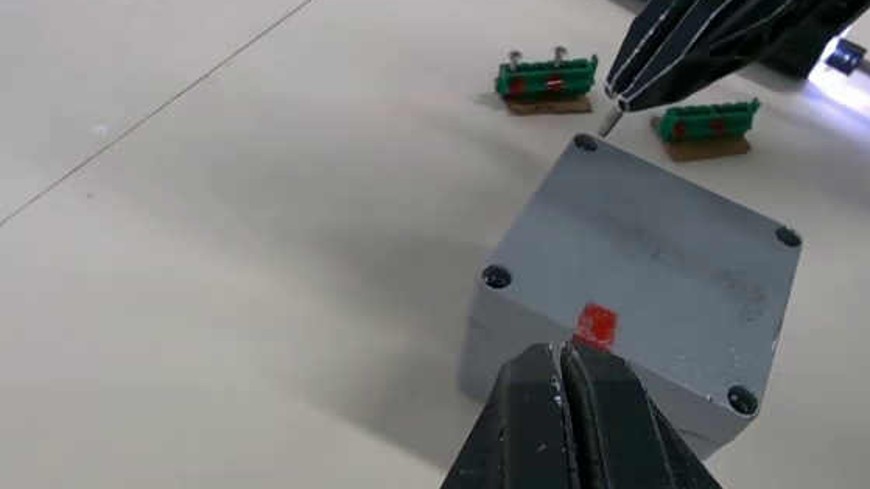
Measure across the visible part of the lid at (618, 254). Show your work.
Actual size: about 7.7 cm
Edge pixels: (520, 215), (782, 320)
Size in pixels = sqrt((782 - 520)^2 + (320 - 215)^2) = 282 px
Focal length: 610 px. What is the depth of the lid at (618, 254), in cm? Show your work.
Distance = focal length * actual size / size in pixels = 610 * 7.7 / 282 = 16.7 cm
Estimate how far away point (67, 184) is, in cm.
21.6
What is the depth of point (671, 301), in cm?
16.2
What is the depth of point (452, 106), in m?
0.274
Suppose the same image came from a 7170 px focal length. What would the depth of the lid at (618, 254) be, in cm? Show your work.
Distance = focal length * actual size / size in pixels = 7170 * 7.7 / 282 = 195.8 cm
